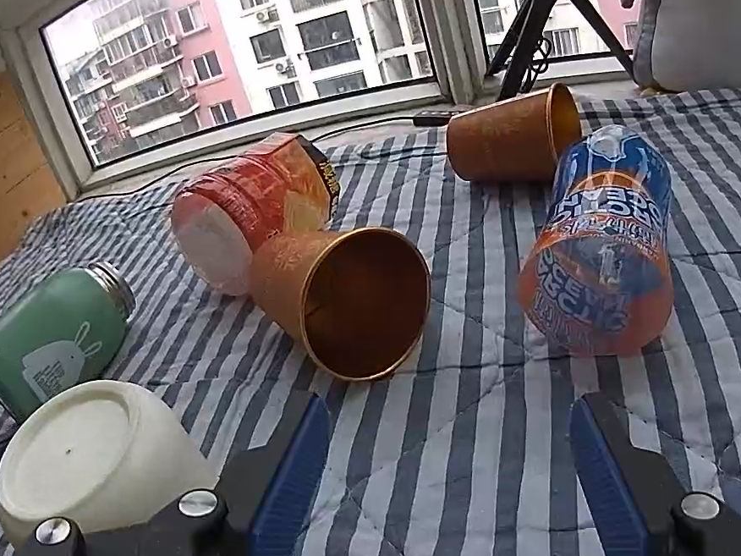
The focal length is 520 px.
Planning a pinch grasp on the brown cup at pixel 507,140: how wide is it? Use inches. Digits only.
2.2
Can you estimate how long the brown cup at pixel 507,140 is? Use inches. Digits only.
3.8
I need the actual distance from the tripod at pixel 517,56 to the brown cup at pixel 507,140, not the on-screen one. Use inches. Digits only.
7.1
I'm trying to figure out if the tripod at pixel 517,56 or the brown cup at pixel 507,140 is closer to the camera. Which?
brown cup
